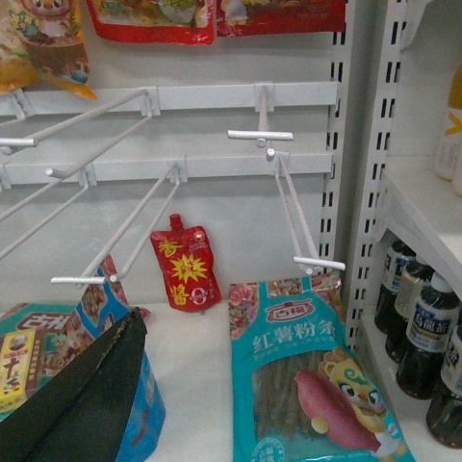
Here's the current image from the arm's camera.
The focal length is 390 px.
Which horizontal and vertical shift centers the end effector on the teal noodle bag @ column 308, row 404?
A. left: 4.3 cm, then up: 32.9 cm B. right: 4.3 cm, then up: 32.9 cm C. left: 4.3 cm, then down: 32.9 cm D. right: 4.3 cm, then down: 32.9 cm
D
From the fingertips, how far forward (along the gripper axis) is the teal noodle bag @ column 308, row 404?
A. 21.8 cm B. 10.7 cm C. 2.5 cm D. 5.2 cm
A
